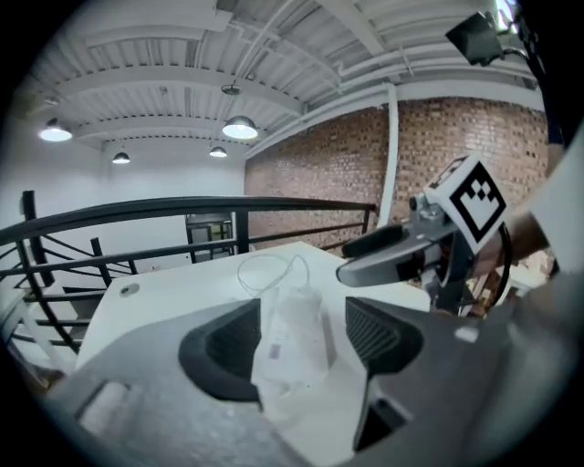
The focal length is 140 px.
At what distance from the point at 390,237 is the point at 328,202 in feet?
2.911

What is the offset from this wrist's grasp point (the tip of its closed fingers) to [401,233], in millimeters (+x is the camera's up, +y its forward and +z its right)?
(52, 51, 135)

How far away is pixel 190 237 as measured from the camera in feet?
14.120

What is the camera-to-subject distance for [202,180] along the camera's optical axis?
13.490 ft

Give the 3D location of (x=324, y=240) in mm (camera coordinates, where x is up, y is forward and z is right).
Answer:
(-139, 2278, 475)

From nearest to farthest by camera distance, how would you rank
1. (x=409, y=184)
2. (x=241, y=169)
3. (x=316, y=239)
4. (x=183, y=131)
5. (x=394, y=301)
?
(x=394, y=301), (x=409, y=184), (x=316, y=239), (x=183, y=131), (x=241, y=169)

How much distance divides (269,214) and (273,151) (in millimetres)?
1675

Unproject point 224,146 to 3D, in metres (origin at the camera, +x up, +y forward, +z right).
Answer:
(3.143, 4.211, -2.605)

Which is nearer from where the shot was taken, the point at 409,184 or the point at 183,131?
the point at 409,184

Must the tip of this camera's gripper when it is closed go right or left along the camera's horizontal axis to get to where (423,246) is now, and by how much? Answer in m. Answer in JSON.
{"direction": "right", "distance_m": 0.104}

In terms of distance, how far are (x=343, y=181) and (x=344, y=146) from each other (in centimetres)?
52.5

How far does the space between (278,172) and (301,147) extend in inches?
35.63

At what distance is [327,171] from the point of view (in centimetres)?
207.2

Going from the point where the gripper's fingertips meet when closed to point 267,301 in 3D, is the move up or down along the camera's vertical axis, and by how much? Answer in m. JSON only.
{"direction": "down", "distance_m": 0.111}

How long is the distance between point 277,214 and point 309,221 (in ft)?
3.579

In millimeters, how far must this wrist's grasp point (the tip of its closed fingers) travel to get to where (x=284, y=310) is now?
194

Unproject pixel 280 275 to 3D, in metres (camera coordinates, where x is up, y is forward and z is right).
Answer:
(-0.136, 0.421, -0.049)

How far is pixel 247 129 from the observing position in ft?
5.206

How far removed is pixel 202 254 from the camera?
15.056 feet

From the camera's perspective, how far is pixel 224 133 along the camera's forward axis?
11.539 ft

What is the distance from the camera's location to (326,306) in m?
0.294

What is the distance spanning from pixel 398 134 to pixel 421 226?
185.4 centimetres

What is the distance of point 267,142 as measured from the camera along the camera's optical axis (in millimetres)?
3295

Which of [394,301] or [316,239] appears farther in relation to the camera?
[316,239]

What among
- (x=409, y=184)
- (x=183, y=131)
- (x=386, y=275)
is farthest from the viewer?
(x=183, y=131)

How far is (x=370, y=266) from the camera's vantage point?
0.403ft

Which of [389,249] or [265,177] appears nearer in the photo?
[389,249]
